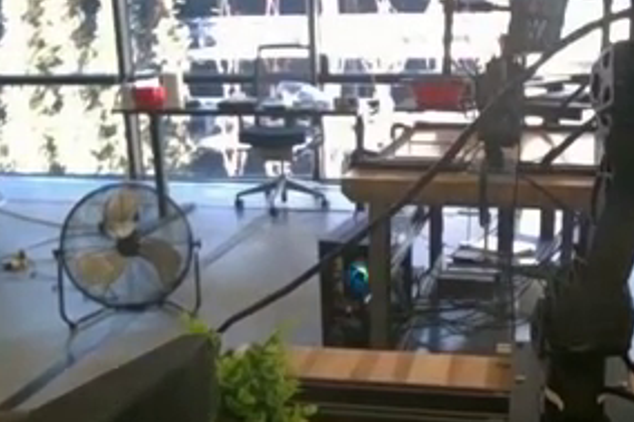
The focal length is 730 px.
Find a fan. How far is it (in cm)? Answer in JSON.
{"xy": [128, 244], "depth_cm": 313.1}
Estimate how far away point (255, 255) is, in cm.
385.9
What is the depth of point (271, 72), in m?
4.597
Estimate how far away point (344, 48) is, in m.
4.503
